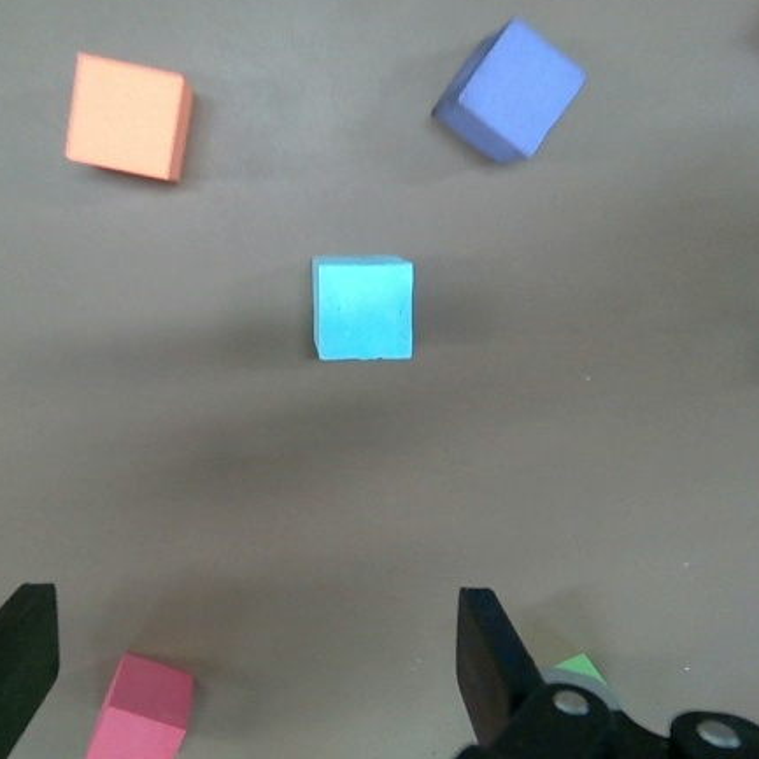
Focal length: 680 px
Aiming the tool tip at the pink block seen at 148,705 without moving forward requires 0.103 m left and 0.228 m down.
Relative to the camera, the pink block seen at 148,705 sits at a depth of 0.492 m.
